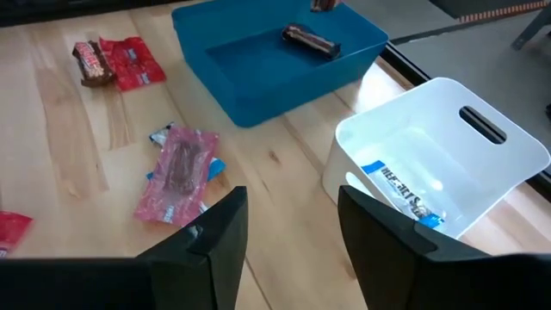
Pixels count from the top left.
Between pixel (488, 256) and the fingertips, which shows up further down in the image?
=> pixel (488, 256)
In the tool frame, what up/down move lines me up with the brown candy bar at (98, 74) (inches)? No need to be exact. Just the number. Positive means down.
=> -1
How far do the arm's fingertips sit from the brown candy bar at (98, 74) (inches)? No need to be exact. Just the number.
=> 14
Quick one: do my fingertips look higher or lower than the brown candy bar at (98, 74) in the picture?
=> lower
